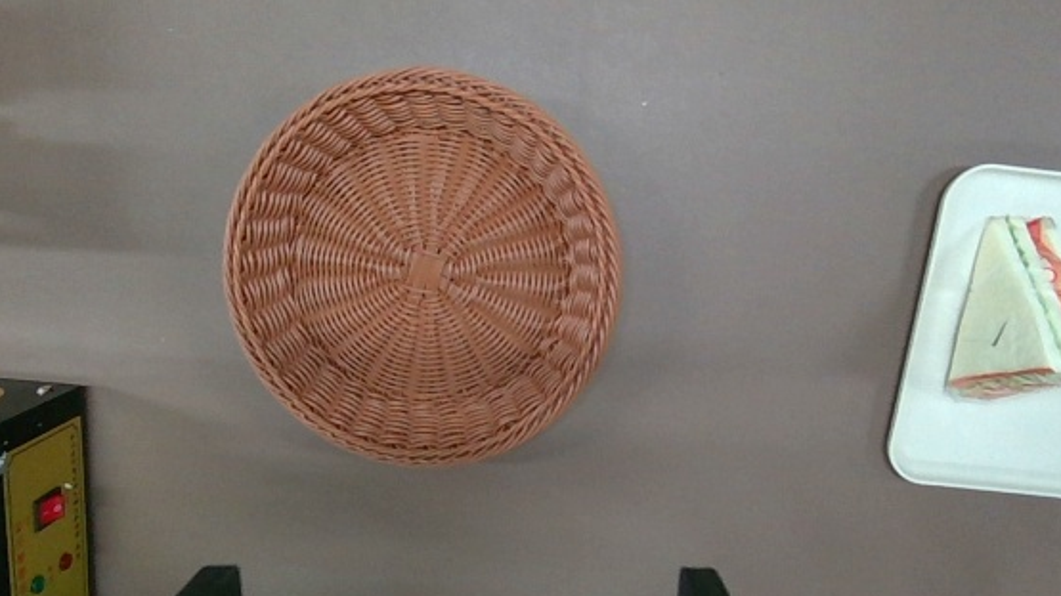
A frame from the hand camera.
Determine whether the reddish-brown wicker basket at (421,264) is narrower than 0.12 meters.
no

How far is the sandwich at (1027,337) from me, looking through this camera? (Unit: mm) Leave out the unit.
533

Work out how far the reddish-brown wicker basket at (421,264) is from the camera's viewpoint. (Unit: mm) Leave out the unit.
593

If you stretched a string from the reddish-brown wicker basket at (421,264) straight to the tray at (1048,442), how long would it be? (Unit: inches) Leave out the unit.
21.5

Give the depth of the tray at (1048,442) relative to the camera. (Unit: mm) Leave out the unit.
624

